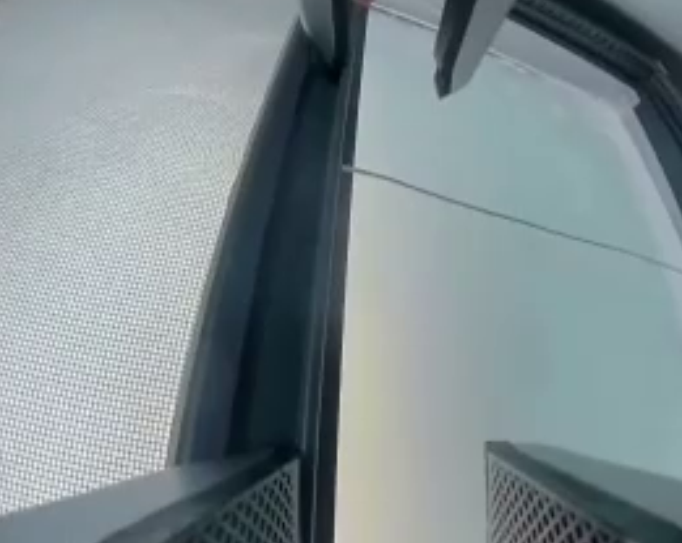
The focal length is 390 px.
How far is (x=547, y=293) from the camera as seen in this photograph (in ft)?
0.849

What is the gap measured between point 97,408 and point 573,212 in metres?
0.373

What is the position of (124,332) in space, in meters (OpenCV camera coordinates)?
(-0.103, 0.029, 0.177)

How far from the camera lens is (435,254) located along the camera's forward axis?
0.249 metres

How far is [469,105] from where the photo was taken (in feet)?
1.160

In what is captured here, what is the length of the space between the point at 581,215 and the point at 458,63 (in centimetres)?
21.9

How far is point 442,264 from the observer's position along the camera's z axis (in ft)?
0.809

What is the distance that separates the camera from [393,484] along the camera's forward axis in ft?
0.565

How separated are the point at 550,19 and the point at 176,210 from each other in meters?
0.467

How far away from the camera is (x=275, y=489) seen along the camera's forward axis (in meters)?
0.082

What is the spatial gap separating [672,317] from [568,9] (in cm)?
38.2

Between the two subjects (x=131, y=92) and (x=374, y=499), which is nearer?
(x=374, y=499)

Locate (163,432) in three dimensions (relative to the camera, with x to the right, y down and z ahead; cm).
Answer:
(-7.9, 7.0, 16.2)

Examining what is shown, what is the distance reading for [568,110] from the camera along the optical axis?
42.2 centimetres

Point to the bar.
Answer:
(322, 283)

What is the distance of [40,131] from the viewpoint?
0.217 meters

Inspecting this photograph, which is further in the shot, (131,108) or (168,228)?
(131,108)

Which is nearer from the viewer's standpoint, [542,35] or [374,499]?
[374,499]
